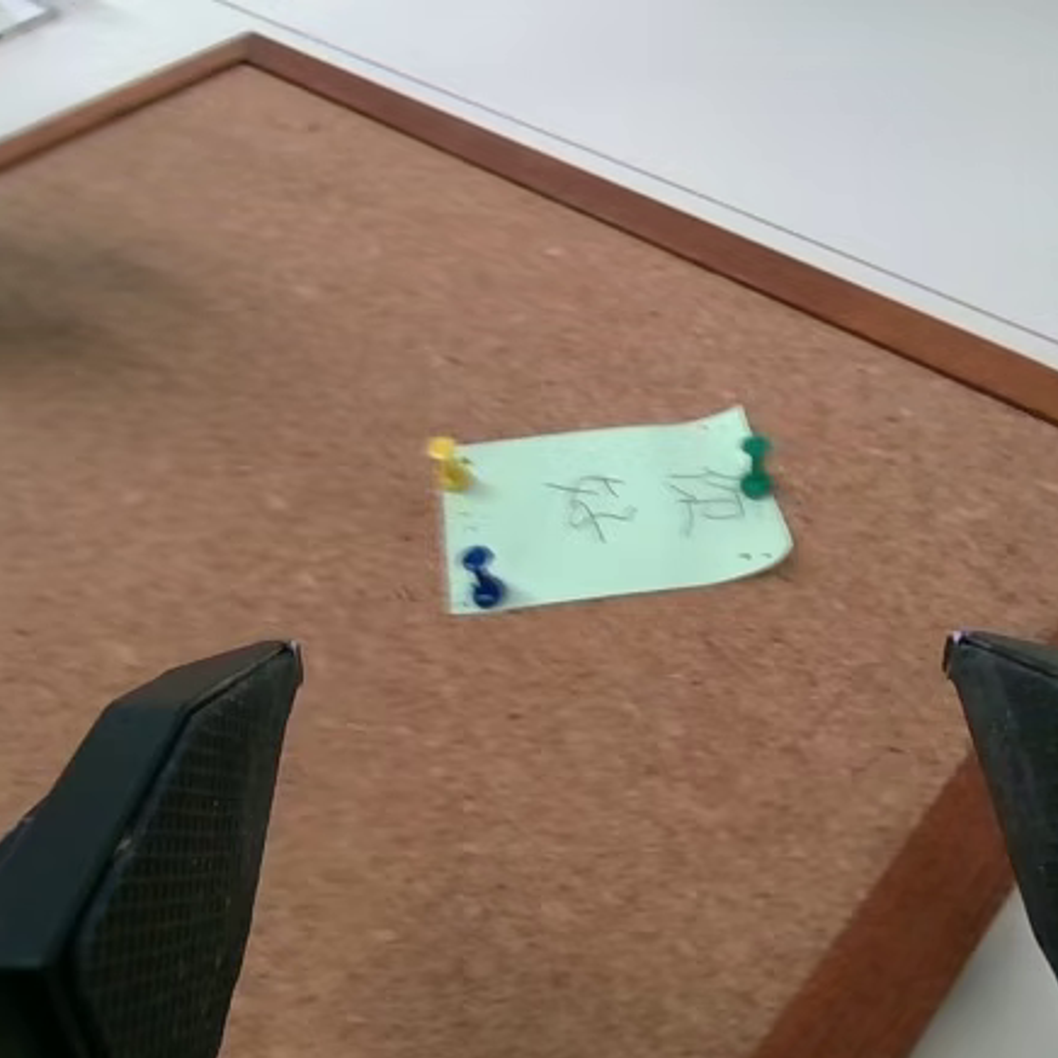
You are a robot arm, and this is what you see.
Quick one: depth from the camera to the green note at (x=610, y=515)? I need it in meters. 0.216
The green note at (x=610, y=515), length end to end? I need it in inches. 3.0
